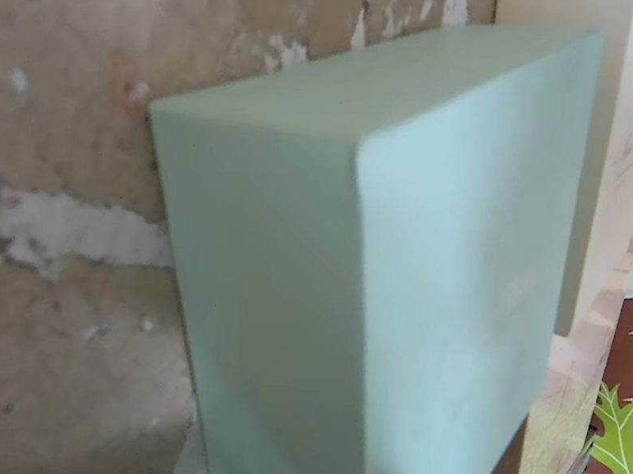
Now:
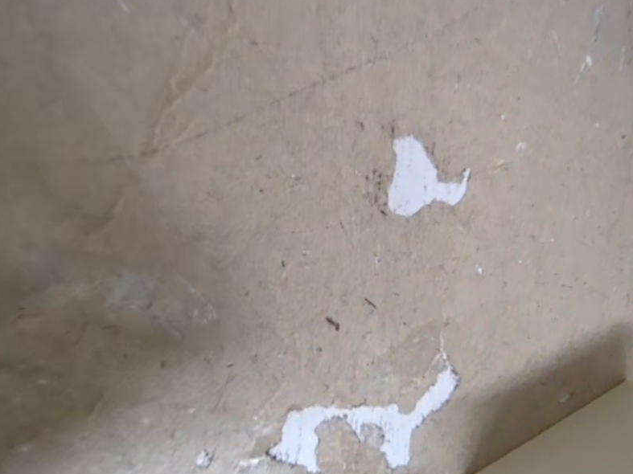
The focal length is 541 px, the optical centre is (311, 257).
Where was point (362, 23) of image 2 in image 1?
out of view
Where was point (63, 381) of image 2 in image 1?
out of view
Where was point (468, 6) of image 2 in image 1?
out of view
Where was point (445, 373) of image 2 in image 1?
out of view
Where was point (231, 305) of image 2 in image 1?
out of view
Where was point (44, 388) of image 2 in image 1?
out of view
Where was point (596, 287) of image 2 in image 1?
out of view
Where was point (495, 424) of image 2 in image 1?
out of view
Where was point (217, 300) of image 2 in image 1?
out of view
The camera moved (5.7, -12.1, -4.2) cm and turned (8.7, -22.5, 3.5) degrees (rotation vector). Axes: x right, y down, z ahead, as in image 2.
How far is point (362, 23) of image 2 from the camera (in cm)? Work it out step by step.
Same point in image 1: out of view, so can't triangulate
Estimated depth: about 14.0 cm
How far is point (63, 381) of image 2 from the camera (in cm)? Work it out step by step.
Same point in image 1: out of view, so can't triangulate
Estimated depth: about 11.2 cm
